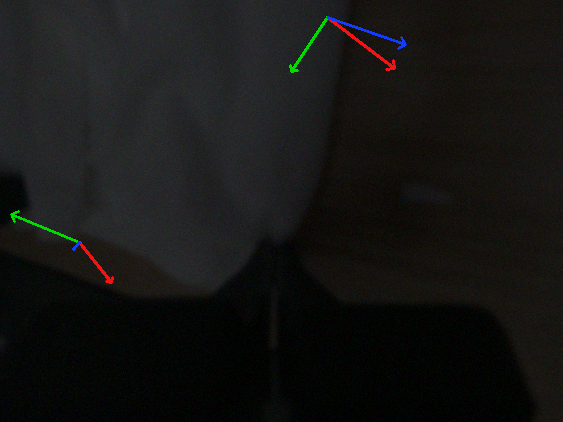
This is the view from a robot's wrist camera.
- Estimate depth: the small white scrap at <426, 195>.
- 11.8 centimeters
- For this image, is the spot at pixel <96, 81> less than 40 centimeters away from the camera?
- yes
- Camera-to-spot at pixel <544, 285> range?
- 11.2 centimeters
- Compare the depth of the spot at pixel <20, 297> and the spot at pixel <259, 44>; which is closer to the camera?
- the spot at pixel <259, 44>
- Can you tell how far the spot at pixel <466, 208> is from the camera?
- 11.4 centimeters
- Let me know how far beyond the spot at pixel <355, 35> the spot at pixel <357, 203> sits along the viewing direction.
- 2.0 centimeters
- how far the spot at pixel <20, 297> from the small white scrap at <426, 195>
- 33.5 centimeters
